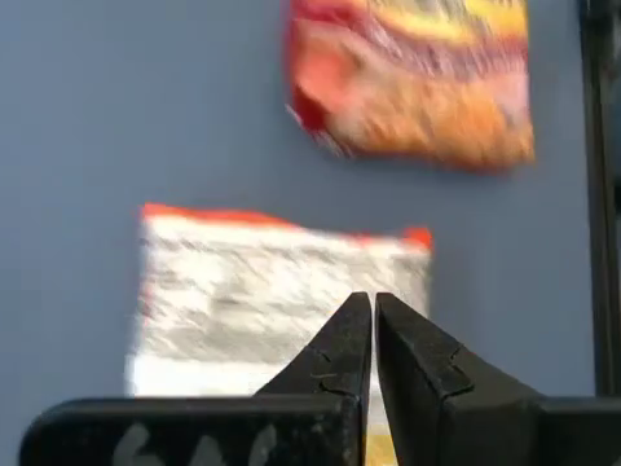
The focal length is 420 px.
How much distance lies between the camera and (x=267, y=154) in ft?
0.683

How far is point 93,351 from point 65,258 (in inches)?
1.63

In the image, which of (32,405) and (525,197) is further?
(525,197)

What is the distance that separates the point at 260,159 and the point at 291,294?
7.5 centimetres

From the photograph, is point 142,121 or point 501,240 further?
point 501,240

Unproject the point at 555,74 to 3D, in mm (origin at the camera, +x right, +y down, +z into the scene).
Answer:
(152, -99, 251)

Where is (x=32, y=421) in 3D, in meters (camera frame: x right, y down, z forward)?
(-0.111, 0.076, 0.172)

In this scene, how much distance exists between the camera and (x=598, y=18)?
0.246 meters

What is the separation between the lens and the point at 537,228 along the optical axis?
0.231 meters

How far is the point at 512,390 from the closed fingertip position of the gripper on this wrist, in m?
0.053

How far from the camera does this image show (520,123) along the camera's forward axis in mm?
207

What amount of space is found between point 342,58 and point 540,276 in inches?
6.24

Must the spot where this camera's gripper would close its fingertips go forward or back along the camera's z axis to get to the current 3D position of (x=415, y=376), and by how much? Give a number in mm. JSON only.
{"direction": "back", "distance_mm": 40}

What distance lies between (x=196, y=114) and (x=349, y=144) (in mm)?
76

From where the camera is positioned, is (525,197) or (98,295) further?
(525,197)

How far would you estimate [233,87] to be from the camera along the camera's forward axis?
0.211 m

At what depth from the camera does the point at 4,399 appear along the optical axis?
17.2 centimetres

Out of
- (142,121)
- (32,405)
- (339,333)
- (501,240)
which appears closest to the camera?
(339,333)

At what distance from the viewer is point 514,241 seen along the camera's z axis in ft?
0.745

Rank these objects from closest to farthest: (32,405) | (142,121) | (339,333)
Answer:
(339,333), (32,405), (142,121)

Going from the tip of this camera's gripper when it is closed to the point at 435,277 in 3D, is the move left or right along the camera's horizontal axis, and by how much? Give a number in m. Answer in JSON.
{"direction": "right", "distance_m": 0.049}

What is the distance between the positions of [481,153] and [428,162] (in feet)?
0.097

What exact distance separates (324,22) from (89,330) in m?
0.171

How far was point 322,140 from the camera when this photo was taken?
0.196 m

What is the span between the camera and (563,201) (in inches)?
9.35

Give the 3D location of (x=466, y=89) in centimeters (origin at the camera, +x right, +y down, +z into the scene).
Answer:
(7.7, -7.0, 20.1)

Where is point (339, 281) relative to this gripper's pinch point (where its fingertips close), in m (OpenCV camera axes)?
(-0.005, 0.000, 0.061)
